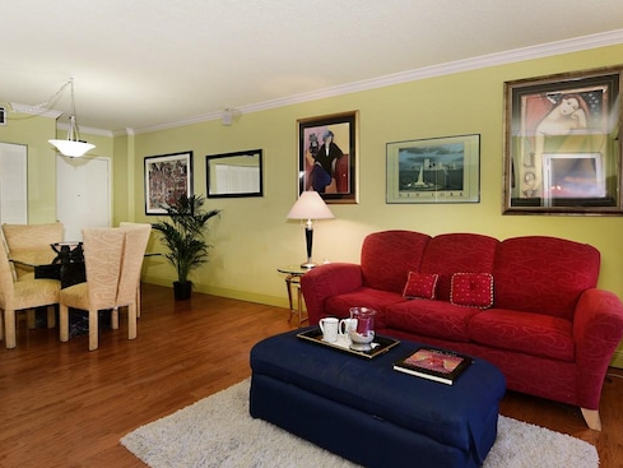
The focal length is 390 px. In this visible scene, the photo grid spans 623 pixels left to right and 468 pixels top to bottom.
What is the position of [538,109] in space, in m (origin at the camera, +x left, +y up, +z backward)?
(-1.88, 1.03, -3.09)

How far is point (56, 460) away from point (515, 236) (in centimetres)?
339

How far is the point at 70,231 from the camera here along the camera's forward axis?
6.50 m

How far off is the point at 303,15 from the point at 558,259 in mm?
2508

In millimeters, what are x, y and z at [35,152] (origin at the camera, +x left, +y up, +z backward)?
(3624, 1084, -5456)

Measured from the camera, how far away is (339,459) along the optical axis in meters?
1.93

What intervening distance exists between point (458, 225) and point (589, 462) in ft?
6.89

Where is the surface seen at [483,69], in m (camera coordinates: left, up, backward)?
(-1.53, 1.46, -3.35)

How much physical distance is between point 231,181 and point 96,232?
7.31ft

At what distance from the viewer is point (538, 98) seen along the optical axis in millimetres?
3091

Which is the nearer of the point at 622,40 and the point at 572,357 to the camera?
the point at 572,357

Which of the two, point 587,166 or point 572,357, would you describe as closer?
point 572,357

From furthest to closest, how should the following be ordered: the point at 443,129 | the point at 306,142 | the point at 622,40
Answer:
1. the point at 306,142
2. the point at 443,129
3. the point at 622,40

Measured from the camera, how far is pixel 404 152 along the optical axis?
3833 mm

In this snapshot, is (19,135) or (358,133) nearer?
(358,133)

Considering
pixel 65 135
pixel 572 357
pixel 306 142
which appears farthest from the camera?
pixel 65 135

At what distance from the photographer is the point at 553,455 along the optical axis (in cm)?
187

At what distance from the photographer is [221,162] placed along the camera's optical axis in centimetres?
554

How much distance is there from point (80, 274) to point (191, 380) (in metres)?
1.96

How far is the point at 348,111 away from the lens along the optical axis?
13.9 feet

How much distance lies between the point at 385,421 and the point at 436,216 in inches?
92.0

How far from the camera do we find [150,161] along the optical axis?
6.53 metres

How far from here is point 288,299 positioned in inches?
187
